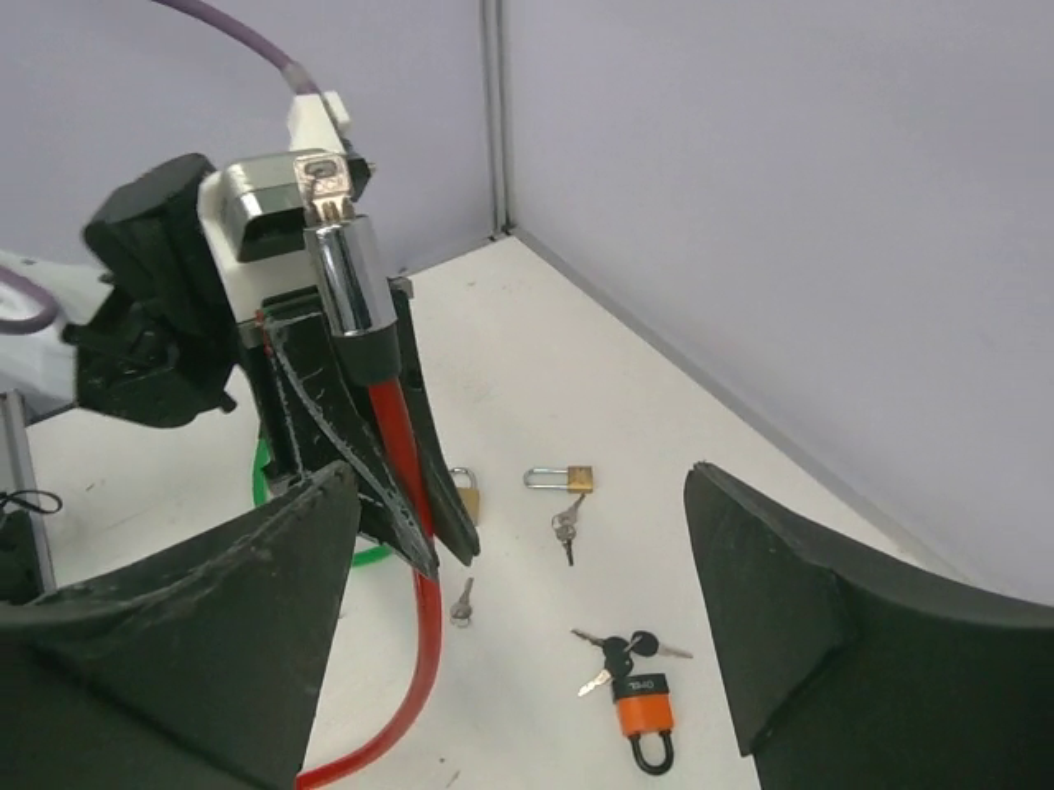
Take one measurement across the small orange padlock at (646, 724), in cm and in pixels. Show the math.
Real size ≈ 4.0 cm
Edges: (624, 728), (672, 720)
Apparent size = √((672 − 624)² + (728 − 720)²) = 49 px
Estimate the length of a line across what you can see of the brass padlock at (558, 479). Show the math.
Real size ≈ 7.2 cm
Edges: (524, 479), (592, 479)
Apparent size = 592 − 524 = 68 px
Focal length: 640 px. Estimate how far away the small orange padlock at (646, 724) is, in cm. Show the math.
Depth = focal length × real size / apparent size = 640 × 4.0 / 49 = 52.2 cm
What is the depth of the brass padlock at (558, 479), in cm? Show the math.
Depth = focal length × real size / apparent size = 640 × 7.2 / 68 = 67.8 cm
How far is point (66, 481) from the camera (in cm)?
69.2
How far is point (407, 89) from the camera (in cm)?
84.8
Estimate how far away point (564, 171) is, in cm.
88.7
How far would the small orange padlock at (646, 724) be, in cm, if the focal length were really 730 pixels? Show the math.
Depth = focal length × real size / apparent size = 730 × 4.0 / 49 = 59.6 cm
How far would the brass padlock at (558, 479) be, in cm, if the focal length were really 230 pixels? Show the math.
Depth = focal length × real size / apparent size = 230 × 7.2 / 68 = 24.4 cm
